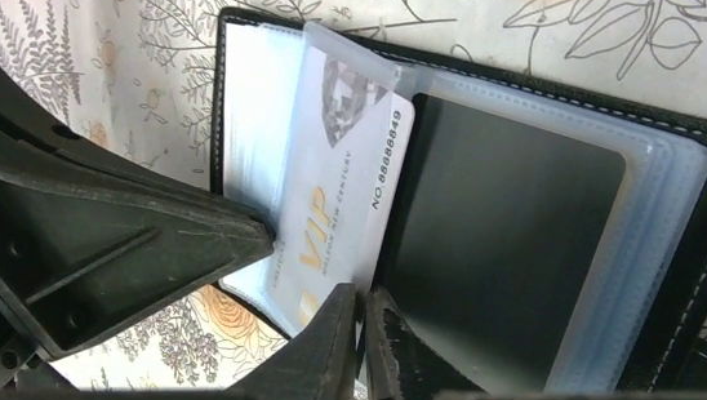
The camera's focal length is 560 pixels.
[INFO] point (129, 1) compared to point (681, 107), nearer: point (681, 107)
[INFO] point (391, 111) z-depth (mm): 140
[INFO] point (49, 90) z distance from camera (mm): 311
[INFO] point (422, 218) range from camera (mm): 149
[INFO] deeper object, point (221, 85) vs point (552, 173): point (221, 85)
[INFO] point (129, 1) / point (681, 107) distance (mm): 220
